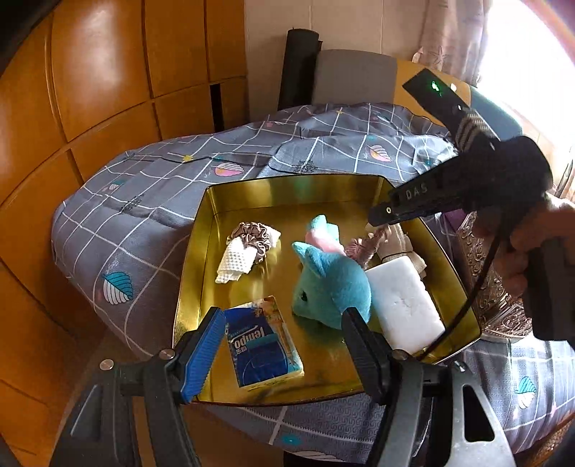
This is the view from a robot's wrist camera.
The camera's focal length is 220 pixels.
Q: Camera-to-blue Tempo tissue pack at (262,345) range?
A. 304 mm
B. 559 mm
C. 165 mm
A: C. 165 mm
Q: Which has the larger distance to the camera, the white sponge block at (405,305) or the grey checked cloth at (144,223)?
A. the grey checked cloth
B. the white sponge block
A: A. the grey checked cloth
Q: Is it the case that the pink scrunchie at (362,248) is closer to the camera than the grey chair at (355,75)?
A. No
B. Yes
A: B. Yes
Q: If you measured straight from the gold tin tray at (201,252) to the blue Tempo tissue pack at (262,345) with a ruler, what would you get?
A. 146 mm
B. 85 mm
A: A. 146 mm
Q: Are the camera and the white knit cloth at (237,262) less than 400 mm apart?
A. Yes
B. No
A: A. Yes
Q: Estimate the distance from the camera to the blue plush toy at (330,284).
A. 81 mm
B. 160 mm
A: B. 160 mm
